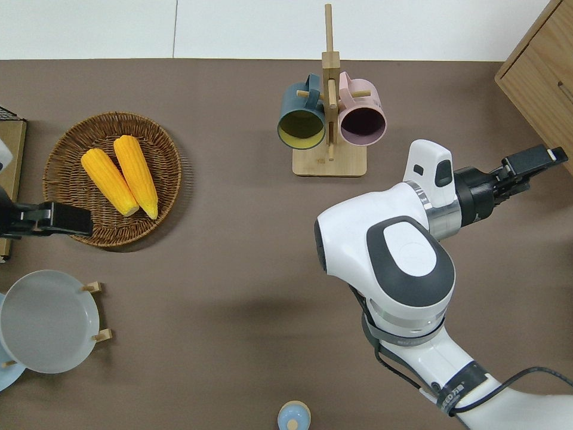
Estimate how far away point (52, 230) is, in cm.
47.1
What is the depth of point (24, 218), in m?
0.437
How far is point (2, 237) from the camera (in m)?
0.506
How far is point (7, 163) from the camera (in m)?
0.368
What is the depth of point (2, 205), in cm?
40.8
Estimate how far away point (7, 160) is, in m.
0.366
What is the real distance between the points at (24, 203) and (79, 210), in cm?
5.2
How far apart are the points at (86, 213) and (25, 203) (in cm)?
5.8
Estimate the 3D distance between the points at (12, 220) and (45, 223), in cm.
2.7
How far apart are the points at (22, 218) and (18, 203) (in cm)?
2.7
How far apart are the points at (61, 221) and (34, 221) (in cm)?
4.3
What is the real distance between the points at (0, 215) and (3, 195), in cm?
2.2
